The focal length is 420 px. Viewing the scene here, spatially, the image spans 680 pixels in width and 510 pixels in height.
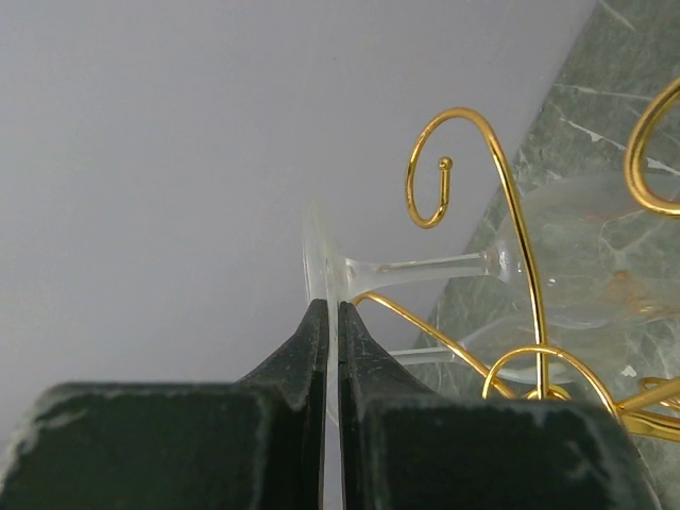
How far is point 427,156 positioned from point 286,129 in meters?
0.18

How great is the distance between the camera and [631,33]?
426 mm

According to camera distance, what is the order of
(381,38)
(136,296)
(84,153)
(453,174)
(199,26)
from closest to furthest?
(199,26) < (84,153) < (381,38) < (136,296) < (453,174)

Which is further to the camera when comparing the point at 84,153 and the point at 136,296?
the point at 136,296

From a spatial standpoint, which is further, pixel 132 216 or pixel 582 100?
pixel 582 100

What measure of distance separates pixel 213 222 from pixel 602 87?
45.4cm

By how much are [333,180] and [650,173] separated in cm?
32.4

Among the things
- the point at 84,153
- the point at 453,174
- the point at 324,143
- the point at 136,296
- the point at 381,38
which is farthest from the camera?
the point at 453,174

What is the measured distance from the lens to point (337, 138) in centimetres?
45.8

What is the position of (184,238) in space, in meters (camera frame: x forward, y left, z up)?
(0.466, 0.173, 0.022)

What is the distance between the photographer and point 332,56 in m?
0.40

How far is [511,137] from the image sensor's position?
53.8cm

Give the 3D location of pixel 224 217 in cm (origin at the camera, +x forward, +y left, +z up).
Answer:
(46.8, 12.8, 4.6)

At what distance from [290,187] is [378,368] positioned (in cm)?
40.8

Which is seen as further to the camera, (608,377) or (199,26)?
(608,377)

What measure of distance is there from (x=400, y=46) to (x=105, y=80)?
0.28 meters

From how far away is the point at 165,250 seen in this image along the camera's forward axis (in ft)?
1.53

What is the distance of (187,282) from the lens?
0.50m

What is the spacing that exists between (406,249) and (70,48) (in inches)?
17.23

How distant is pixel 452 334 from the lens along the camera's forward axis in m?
0.65

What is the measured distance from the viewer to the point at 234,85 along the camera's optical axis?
390 mm

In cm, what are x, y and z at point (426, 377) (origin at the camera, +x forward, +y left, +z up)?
(69.9, -14.8, -20.2)

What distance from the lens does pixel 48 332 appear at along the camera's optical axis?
0.47 m
